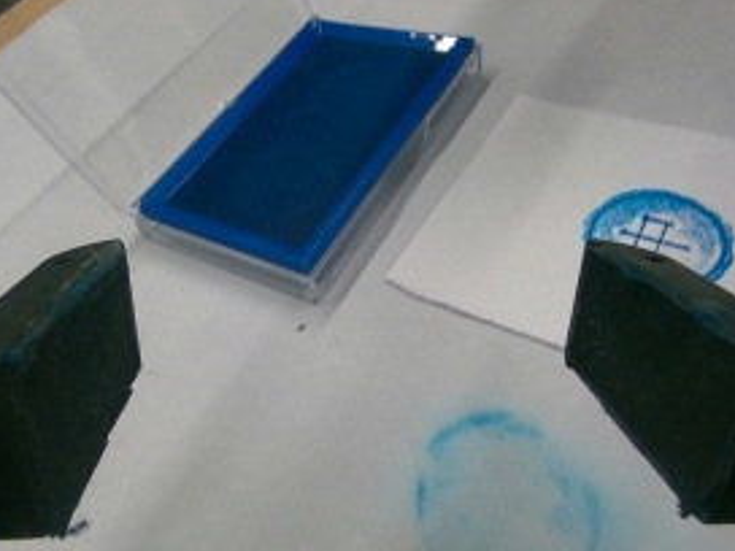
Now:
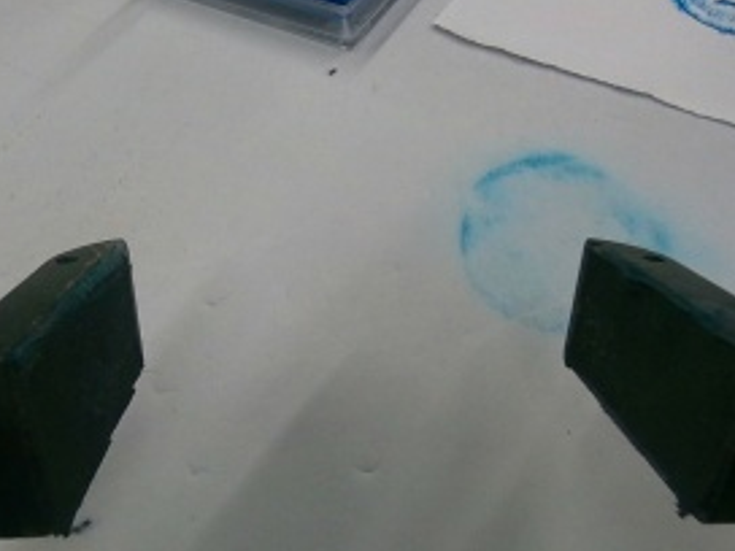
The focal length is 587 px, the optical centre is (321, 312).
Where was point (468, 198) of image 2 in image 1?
[422, 459]
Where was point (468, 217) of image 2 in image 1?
[423, 479]
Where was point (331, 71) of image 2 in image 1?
[300, 327]
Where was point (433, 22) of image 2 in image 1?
[386, 277]
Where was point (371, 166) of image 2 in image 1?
[337, 426]
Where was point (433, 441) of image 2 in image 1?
out of view
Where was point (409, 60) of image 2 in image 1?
[367, 315]
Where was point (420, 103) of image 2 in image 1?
[377, 360]
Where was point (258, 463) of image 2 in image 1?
out of view
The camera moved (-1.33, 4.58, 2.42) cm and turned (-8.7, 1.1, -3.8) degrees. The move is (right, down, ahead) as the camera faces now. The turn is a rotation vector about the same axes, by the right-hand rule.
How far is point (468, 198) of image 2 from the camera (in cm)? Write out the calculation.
In image 1: (422, 459)
Lens distortion: small
Corrected for the turn = (422, 459) rotated by (8.7, -1.1, 3.8) degrees = (401, 373)
Parallax in y = 373 - 198 = 175 px
Pixels from centre = 373 - 312 = 61 px
Depth = (focal length · move down - pixels from centre · move ahead) / parallax = (587 · 4.58 - 61 · 2.42) / 175 = (2688.46 - 147.62) / 175 = 2540.84 / 175 = 14.5 cm
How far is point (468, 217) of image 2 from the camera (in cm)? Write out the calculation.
In image 1: (423, 479)
Lens distortion: small
Corrected for the turn = (423, 479) rotated by (8.7, -1.1, 3.8) degrees = (400, 391)
Parallax in y = 391 - 217 = 174 px
Pixels from centre = 391 - 312 = 79 px
Depth = (focal length · move down - pixels from centre · move ahead) / parallax = (587 · 4.58 - 79 · 2.42) / 174 = (2688.46 - 191.18) / 174 = 2497.28 / 174 = 14.4 cm
